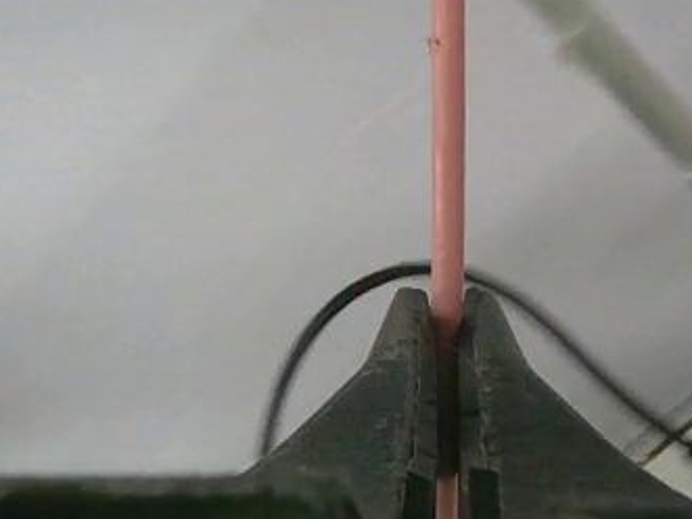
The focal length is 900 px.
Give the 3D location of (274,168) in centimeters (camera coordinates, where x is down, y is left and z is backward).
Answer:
(-6.5, 4.8, -64.9)

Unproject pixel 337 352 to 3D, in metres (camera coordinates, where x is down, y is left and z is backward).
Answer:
(0.074, 0.004, -0.736)

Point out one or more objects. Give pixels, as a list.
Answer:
- wire (446,19)

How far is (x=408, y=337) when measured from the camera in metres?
0.12

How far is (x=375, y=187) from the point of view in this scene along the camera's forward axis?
2.157 feet

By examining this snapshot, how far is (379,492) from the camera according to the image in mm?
72

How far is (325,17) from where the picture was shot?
0.59 meters

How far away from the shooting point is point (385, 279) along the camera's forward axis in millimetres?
693

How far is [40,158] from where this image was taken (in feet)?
2.11

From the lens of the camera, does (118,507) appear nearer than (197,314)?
Yes

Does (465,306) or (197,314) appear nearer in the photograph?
(465,306)

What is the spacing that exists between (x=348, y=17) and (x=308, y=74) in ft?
0.16

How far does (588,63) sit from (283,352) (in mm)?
410

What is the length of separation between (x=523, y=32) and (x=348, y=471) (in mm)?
561

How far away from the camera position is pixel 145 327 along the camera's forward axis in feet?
2.36

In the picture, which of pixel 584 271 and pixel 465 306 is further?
pixel 584 271

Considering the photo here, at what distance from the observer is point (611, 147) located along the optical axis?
25.31 inches

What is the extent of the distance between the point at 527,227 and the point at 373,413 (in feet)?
1.97
